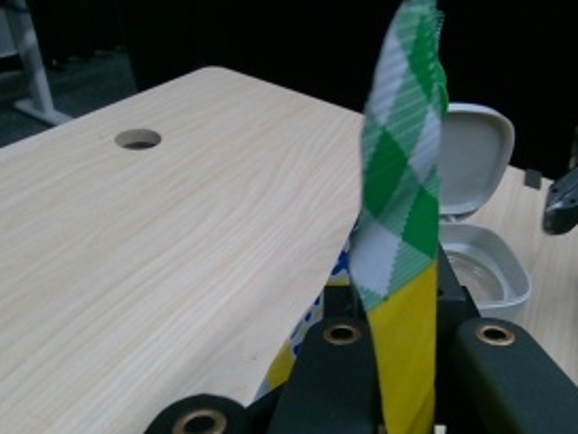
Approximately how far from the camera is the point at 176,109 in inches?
24.67

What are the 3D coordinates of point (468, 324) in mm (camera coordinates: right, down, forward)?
(30, 18, 73)

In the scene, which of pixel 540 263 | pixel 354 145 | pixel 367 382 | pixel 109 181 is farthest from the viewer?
pixel 354 145

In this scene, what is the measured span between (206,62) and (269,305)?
1.29 m

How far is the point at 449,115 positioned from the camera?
0.27 meters

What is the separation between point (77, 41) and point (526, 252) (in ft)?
8.48

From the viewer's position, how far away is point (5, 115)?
201.4cm

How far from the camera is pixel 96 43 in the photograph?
8.468 feet

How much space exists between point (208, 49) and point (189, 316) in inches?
50.21

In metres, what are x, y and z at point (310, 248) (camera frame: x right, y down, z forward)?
(0.021, 0.030, 0.430)

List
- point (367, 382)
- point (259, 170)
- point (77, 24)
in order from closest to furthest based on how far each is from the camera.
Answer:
point (367, 382), point (259, 170), point (77, 24)

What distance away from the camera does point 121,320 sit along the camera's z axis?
1.153ft

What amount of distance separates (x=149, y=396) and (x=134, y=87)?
87.78 inches

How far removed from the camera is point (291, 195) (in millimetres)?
492

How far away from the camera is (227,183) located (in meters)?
0.50

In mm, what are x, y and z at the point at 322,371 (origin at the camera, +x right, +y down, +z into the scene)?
(5, 23, 67)

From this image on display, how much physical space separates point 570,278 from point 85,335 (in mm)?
428

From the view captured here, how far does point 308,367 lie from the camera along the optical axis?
0.07 metres

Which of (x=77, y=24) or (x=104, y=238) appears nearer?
(x=104, y=238)

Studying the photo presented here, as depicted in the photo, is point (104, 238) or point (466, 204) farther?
point (104, 238)

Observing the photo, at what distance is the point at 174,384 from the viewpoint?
1.023 feet

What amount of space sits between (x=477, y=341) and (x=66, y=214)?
43.8cm

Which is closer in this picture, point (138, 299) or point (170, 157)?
point (138, 299)
